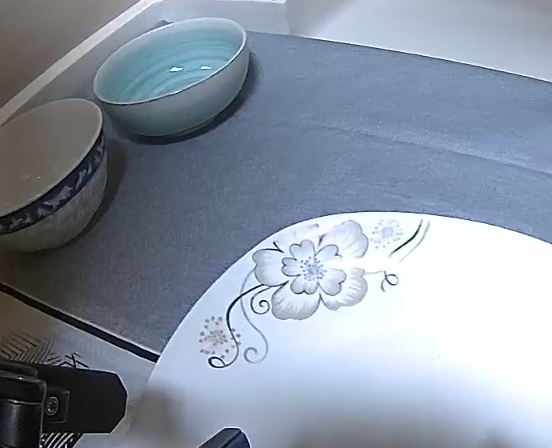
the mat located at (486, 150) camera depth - 0.364 m
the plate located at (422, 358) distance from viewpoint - 0.261 m
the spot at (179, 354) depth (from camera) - 0.261 m
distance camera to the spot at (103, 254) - 0.373 m
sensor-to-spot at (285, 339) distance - 0.273 m
